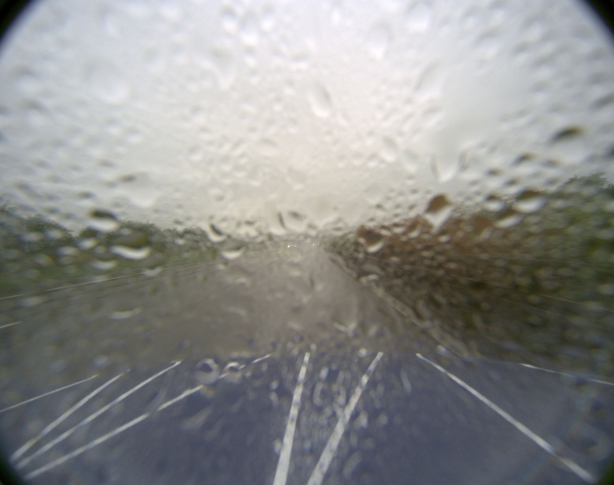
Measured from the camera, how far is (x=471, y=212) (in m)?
5.80

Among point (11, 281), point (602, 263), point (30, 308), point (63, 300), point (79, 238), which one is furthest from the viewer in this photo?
point (79, 238)

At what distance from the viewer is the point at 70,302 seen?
684 cm

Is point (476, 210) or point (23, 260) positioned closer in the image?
point (476, 210)

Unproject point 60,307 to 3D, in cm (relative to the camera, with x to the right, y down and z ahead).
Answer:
(-735, 184, 638)

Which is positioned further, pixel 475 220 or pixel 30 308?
pixel 30 308

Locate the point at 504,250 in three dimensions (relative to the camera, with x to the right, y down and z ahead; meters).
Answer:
(3.93, 0.11, 4.32)

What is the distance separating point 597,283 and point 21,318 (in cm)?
1096

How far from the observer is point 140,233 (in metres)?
25.3

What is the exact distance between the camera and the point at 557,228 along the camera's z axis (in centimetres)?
302

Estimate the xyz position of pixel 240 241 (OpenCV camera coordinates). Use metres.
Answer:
(-17.98, -1.00, 56.94)

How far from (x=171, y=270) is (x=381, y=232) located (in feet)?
45.8

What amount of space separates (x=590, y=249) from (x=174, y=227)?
38270 millimetres

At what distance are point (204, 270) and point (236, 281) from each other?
621 cm

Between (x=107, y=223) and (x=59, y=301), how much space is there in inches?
780

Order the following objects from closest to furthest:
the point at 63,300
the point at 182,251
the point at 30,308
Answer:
the point at 30,308 < the point at 63,300 < the point at 182,251

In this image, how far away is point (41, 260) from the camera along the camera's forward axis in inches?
576

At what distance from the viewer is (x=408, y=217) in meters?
9.41

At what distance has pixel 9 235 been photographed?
12.1 m

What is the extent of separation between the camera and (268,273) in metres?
12.0

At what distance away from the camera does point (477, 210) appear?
560 centimetres

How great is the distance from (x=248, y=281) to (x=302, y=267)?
2543 millimetres

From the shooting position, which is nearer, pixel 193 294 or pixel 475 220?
pixel 475 220
